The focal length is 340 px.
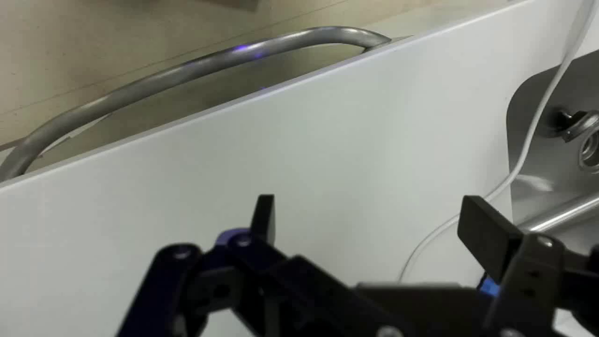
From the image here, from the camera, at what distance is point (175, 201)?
1.307ft

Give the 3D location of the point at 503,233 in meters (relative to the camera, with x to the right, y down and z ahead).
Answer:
(0.074, 0.023, 0.126)

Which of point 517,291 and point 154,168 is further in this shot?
point 154,168

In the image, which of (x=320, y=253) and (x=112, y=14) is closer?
(x=320, y=253)

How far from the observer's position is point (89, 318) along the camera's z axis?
420 millimetres

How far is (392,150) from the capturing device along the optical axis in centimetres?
45.4

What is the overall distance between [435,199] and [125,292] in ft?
1.42

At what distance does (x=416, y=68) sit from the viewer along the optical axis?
1.383ft

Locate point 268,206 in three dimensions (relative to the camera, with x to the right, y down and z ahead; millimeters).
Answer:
(-14, 15, 142)

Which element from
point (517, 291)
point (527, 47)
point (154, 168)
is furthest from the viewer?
point (527, 47)

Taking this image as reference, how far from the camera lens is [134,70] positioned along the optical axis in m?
1.13

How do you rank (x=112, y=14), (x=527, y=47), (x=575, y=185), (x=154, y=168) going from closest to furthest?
1. (x=154, y=168)
2. (x=527, y=47)
3. (x=575, y=185)
4. (x=112, y=14)

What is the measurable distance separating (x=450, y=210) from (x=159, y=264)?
496mm

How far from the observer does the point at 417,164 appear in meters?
0.47

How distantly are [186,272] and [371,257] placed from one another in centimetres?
44.3

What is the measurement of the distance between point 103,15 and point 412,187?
107.6 centimetres

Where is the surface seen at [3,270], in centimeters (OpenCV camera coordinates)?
(-32.4, 11.0, 37.3)

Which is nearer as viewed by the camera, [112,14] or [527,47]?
[527,47]

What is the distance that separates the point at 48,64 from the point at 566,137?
1.36 m

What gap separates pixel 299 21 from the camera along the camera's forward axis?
47.08 inches

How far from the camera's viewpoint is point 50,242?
376 millimetres

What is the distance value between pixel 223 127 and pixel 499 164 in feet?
1.33

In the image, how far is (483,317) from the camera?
83mm
